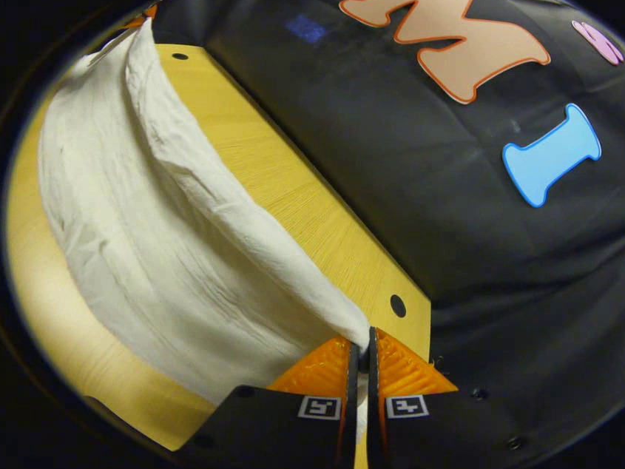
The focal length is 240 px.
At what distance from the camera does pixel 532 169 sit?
0.31 m

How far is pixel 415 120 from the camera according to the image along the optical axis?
1.254ft

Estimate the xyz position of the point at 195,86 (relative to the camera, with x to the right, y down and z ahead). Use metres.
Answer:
(-0.285, -0.359, 0.383)

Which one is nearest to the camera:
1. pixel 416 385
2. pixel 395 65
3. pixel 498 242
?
pixel 416 385

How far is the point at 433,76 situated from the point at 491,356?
2.829 ft

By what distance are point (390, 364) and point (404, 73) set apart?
49.7 centimetres

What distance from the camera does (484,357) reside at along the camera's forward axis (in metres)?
0.50

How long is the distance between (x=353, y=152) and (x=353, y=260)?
259 millimetres

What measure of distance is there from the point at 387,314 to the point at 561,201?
0.49 m

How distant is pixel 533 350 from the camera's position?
0.38 meters

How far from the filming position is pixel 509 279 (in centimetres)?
45.4

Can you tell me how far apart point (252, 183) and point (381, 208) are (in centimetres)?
29.0

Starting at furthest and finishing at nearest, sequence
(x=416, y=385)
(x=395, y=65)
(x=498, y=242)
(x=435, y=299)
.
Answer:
1. (x=435, y=299)
2. (x=498, y=242)
3. (x=395, y=65)
4. (x=416, y=385)

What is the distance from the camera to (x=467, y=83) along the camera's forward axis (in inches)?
11.14

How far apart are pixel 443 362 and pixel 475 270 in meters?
0.41

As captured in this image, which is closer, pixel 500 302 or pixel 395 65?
pixel 395 65

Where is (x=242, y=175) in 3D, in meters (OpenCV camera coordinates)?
(-0.118, -0.107, 0.371)

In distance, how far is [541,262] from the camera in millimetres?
385

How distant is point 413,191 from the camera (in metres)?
0.46

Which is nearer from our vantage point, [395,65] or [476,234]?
[395,65]

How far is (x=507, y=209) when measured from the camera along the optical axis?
38.0cm

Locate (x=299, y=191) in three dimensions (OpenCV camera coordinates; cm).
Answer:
(-2.8, -9.5, 45.8)

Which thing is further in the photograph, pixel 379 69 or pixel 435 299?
pixel 435 299
